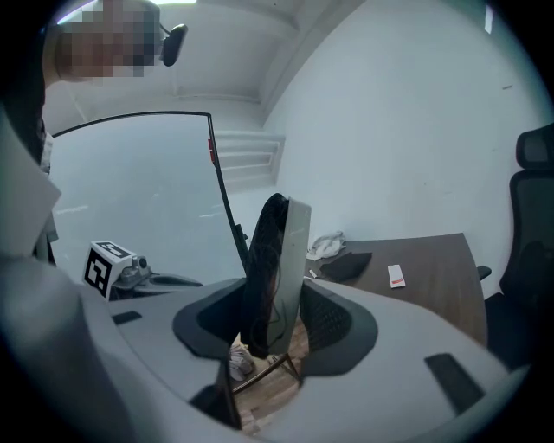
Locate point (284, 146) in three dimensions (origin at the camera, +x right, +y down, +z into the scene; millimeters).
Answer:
(76, -882, 1513)

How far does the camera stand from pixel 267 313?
0.07 meters

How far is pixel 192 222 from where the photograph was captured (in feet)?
1.39

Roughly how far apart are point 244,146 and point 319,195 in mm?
1048

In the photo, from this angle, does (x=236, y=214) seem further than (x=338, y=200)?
Yes

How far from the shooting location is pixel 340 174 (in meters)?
1.00

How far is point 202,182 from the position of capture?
0.47 meters

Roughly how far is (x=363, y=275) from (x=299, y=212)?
656 mm

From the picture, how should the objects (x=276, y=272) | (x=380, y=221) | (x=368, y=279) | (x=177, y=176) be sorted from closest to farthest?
1. (x=276, y=272)
2. (x=177, y=176)
3. (x=368, y=279)
4. (x=380, y=221)

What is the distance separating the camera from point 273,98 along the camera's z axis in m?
1.42

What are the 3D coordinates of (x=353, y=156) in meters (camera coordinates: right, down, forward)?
(0.572, -0.465, 0.861)

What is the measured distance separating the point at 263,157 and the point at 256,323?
6.412 feet

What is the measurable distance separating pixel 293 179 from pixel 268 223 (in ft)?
5.00

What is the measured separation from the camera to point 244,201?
1.71 metres

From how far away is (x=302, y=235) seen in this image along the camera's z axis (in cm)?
9.5

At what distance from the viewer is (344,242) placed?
106.5 cm

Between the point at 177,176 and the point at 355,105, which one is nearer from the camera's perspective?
the point at 177,176

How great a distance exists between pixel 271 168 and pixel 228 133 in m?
0.85

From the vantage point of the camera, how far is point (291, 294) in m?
0.08

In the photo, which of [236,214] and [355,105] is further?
[236,214]

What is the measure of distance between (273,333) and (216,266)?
1.475 feet

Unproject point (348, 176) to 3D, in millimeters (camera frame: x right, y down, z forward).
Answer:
(560, -323, 948)

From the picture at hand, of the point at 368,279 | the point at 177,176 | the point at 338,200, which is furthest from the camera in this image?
the point at 338,200

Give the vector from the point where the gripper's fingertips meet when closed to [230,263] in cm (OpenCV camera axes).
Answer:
(-17.8, 12.7, 37.1)

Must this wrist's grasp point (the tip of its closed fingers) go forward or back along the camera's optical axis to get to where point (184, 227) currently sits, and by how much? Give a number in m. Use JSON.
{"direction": "forward", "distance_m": 0.299}

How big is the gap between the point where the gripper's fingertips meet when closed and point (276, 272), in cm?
3.4

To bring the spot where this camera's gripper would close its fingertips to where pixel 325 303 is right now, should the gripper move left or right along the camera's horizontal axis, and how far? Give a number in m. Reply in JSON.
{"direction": "right", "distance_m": 0.034}
